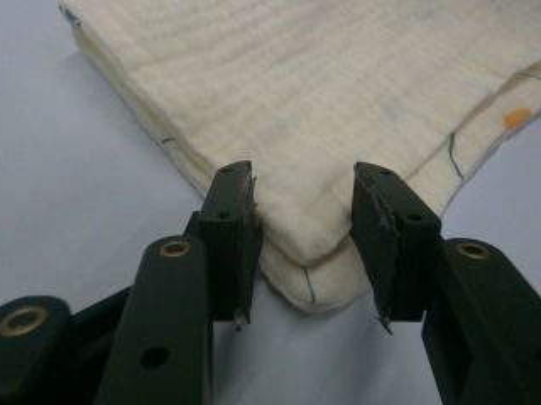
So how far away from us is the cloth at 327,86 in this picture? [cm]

14.6cm

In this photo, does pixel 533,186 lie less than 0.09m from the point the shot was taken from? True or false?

false

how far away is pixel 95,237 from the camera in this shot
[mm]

112mm

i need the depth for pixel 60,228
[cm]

11.2cm

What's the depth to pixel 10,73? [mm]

141mm

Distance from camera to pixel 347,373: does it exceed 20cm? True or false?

false

